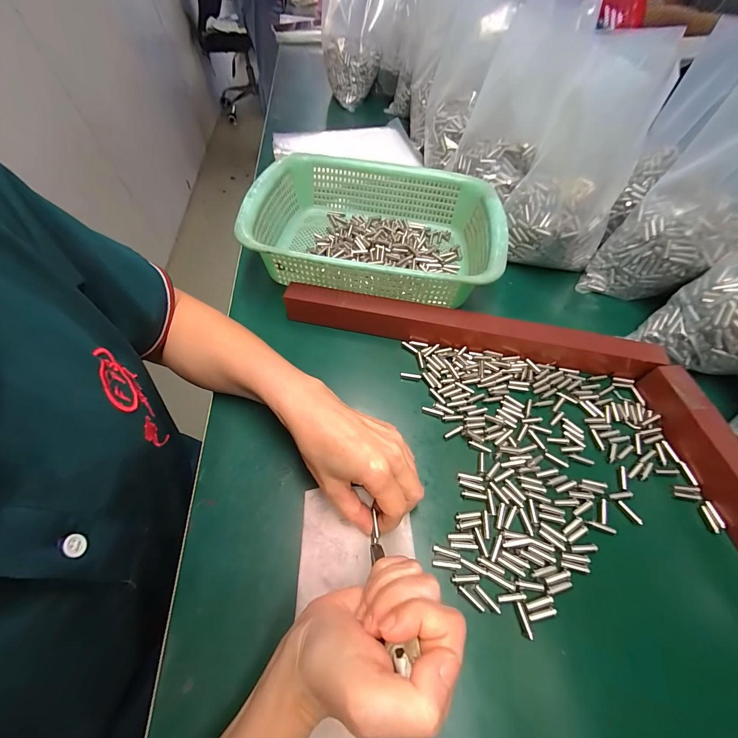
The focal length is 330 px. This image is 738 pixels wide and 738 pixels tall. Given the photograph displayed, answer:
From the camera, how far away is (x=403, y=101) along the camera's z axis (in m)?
0.695

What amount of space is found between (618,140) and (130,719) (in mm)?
696

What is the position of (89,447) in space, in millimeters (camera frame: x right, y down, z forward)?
(-145, 40, 168)

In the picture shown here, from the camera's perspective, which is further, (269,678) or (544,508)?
(544,508)

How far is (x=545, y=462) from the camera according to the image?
29.8cm

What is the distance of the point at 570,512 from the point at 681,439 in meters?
0.141

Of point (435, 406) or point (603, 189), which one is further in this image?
point (603, 189)

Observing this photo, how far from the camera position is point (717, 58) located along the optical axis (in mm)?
343

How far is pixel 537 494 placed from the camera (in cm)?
28.2

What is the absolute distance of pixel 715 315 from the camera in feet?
1.038

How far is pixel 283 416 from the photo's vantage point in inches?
9.81

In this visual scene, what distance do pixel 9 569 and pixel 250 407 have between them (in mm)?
194

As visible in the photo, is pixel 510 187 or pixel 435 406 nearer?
pixel 435 406

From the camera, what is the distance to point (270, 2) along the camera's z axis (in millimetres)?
1398

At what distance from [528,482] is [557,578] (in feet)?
0.234

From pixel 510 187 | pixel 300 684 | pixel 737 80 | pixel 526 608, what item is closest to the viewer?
pixel 300 684

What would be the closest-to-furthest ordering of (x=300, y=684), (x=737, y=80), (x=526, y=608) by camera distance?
1. (x=300, y=684)
2. (x=526, y=608)
3. (x=737, y=80)

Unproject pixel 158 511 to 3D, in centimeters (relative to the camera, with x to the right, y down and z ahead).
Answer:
(-14.4, 9.8, 22.3)

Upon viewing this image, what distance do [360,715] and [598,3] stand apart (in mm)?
767

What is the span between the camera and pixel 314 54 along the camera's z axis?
1006mm

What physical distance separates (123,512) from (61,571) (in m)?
0.040

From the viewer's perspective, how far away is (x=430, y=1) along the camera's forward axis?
62.1 cm

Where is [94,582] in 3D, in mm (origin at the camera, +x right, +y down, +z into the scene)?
(-135, 105, 159)
